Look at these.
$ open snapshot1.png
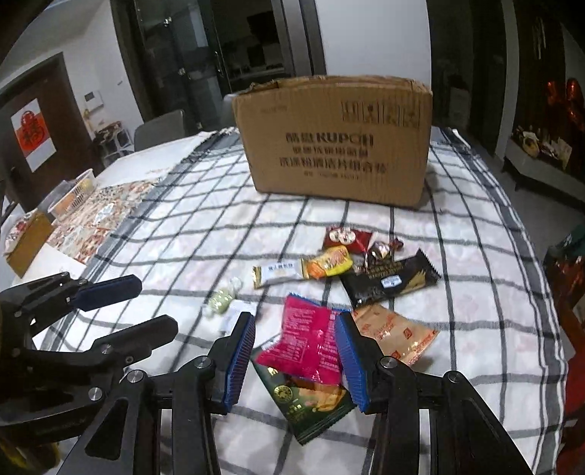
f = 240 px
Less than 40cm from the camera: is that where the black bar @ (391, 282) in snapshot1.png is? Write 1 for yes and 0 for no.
1
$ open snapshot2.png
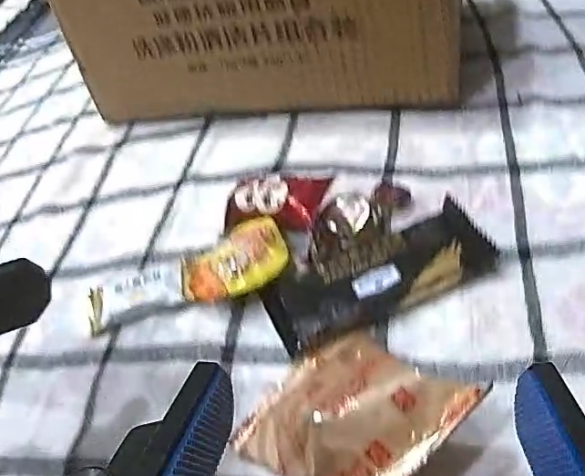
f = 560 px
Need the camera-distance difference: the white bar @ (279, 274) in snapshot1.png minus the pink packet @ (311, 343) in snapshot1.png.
around 8.2cm
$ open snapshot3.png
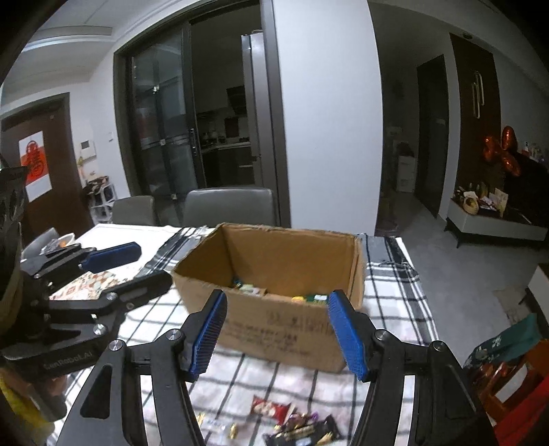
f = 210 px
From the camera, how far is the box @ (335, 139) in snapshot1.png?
around 24.8cm
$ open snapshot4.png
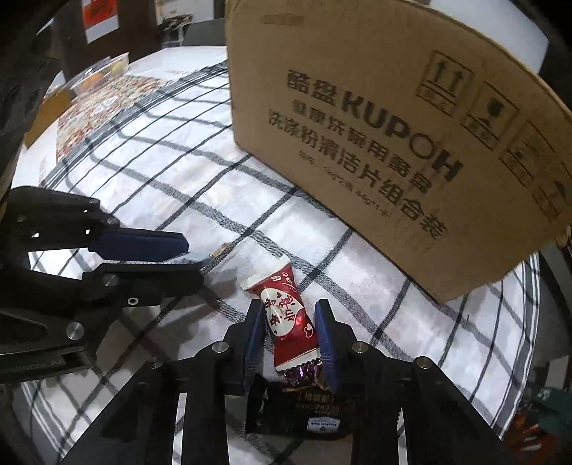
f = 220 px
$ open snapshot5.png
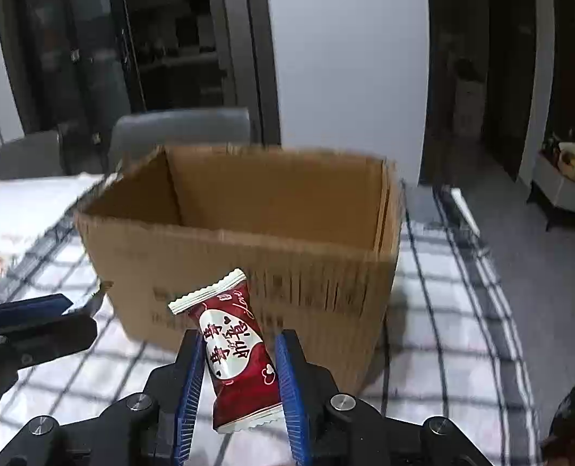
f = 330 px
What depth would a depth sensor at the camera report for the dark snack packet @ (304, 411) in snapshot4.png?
around 9.7cm
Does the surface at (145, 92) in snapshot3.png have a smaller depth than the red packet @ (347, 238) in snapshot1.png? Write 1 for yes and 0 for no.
0
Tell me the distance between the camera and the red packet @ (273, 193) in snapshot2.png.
around 25.0cm
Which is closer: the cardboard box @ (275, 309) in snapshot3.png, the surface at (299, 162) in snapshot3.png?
the cardboard box @ (275, 309) in snapshot3.png
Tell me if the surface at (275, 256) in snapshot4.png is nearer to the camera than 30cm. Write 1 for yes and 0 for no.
1
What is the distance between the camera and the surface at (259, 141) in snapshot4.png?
around 16.6cm
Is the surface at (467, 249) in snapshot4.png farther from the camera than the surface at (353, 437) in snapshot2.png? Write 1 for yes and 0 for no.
0
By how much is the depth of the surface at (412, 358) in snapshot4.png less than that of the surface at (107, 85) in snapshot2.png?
21.7cm
